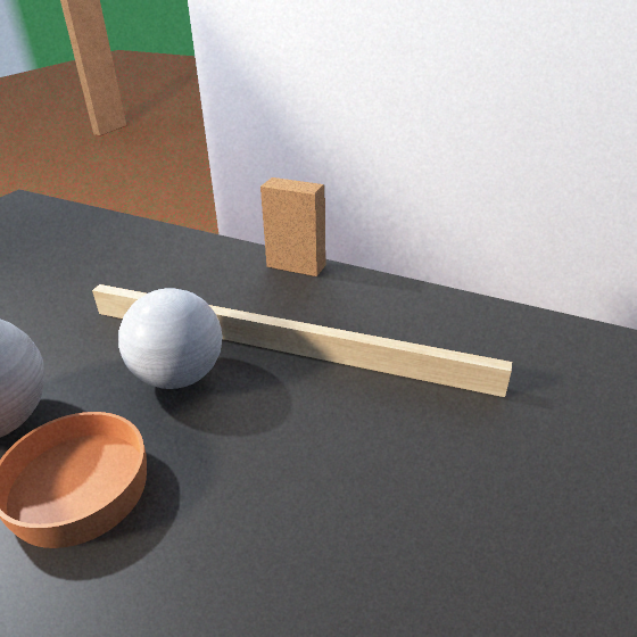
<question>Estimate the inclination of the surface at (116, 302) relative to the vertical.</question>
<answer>1 deg</answer>
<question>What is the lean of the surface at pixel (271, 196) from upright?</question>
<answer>0 deg</answer>
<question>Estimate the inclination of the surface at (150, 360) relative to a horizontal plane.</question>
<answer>77 deg</answer>
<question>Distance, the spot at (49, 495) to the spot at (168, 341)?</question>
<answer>9.1 centimeters</answer>
